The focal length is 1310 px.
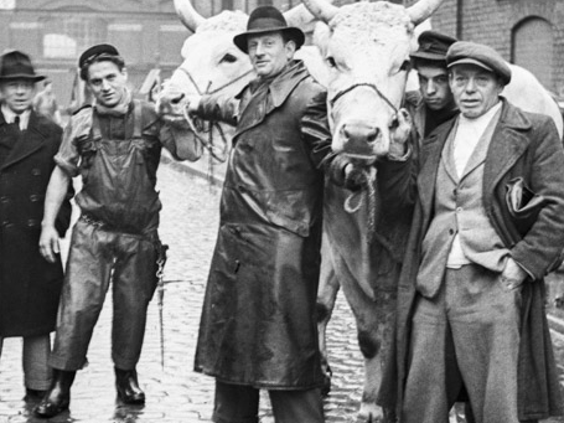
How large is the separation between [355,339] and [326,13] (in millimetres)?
4340

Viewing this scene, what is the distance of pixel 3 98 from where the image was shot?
25.7 feet

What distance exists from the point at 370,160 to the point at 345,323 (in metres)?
5.46

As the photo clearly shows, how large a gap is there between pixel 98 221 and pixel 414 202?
225 centimetres

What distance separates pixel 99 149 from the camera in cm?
747

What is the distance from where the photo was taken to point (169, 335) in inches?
391

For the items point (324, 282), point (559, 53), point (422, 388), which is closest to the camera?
point (422, 388)

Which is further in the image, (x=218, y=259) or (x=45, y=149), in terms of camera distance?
(x=45, y=149)

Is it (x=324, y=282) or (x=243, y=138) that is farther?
(x=324, y=282)

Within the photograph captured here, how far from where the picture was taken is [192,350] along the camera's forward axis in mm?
9302

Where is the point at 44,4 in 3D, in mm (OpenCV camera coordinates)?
(-10672, -9279, 58861)

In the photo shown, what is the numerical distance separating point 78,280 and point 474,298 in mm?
2785

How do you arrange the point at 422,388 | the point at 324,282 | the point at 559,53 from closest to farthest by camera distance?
the point at 422,388 < the point at 324,282 < the point at 559,53

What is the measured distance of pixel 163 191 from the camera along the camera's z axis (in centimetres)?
2293

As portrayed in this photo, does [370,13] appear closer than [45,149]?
Yes

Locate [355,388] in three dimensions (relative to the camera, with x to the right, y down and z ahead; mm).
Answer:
(462, 1119, 8215)

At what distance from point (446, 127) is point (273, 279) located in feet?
3.53

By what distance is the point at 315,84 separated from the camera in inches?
245

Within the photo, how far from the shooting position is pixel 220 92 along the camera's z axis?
720 cm

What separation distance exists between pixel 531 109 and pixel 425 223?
7.73ft

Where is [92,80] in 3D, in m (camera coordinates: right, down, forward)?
(-1.08, -0.75, 7.49)

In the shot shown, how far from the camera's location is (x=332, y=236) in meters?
6.70

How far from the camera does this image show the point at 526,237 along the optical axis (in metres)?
5.42
